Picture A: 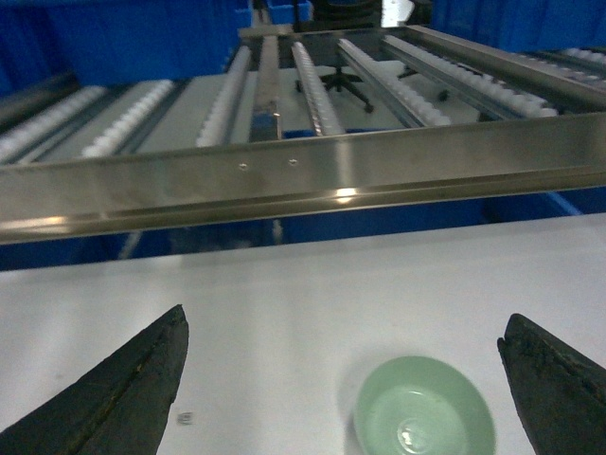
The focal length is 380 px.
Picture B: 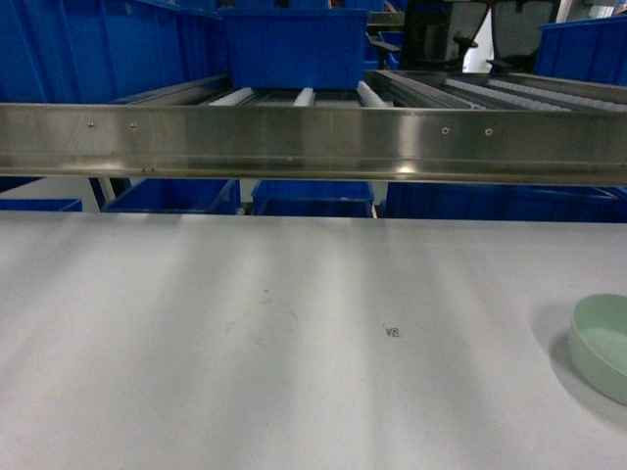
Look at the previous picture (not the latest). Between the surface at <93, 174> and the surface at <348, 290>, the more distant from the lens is the surface at <348, 290>.
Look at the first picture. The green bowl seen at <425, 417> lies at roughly 36.8 cm from the camera.
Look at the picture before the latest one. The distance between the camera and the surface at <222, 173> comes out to 43.2 cm.
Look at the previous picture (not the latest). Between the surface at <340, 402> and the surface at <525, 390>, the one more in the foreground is the surface at <525, 390>.
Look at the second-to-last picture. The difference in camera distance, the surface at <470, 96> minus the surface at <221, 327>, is 24.9 cm.
